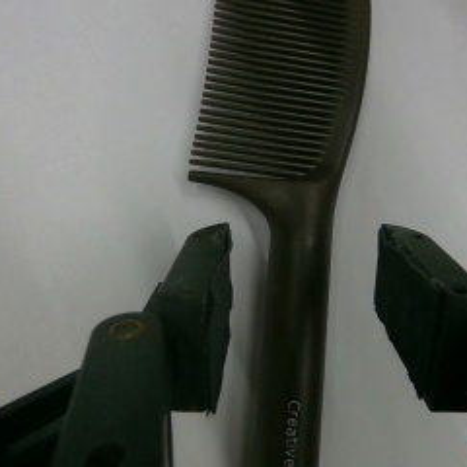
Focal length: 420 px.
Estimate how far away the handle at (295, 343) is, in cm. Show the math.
True size ≈ 1.7 cm
Edge pixels: (263, 341), (323, 345)
Size in the image = √((323 - 263)² + (345 - 341)²) = 60 px
Depth = focal length × true size / size in the image = 420 × 1.7 / 60 = 11.9 cm
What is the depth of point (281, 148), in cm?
12.9
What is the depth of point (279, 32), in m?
0.133
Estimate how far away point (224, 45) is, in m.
0.130
